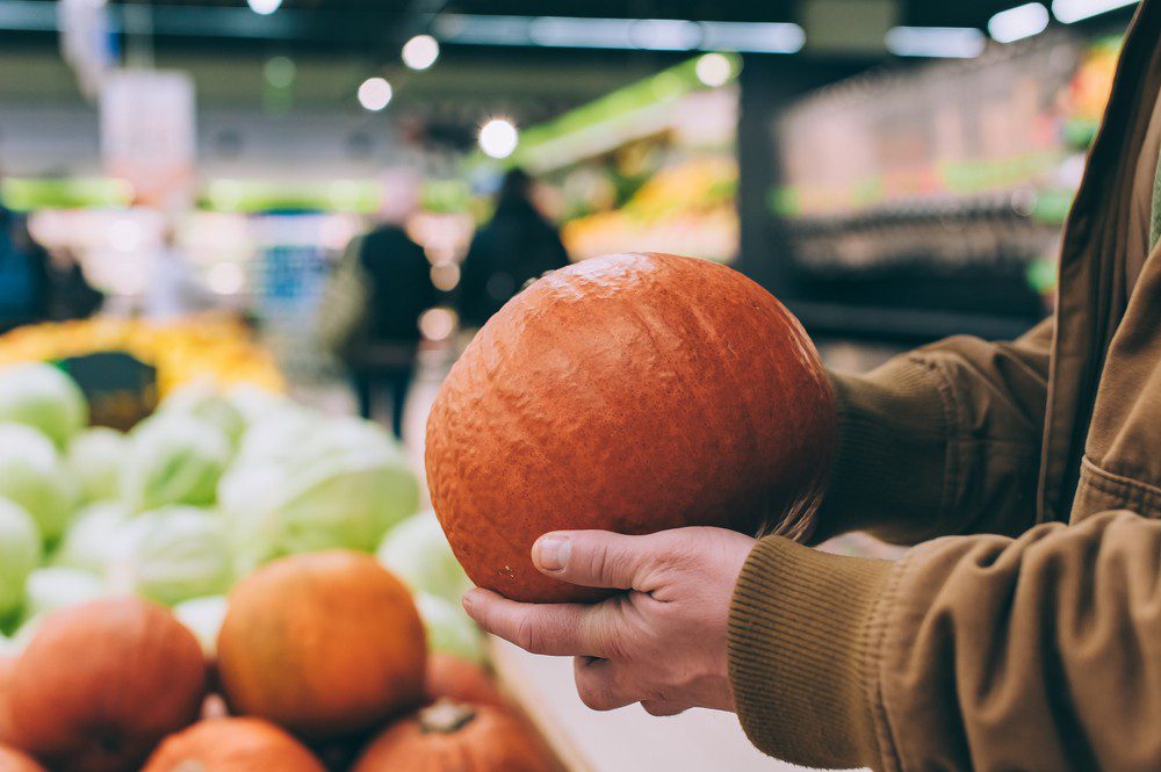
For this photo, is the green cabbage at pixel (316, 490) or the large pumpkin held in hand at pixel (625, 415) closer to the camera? That would be the large pumpkin held in hand.
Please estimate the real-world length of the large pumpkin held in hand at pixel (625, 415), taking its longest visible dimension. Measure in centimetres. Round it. I'd guess 22 cm.
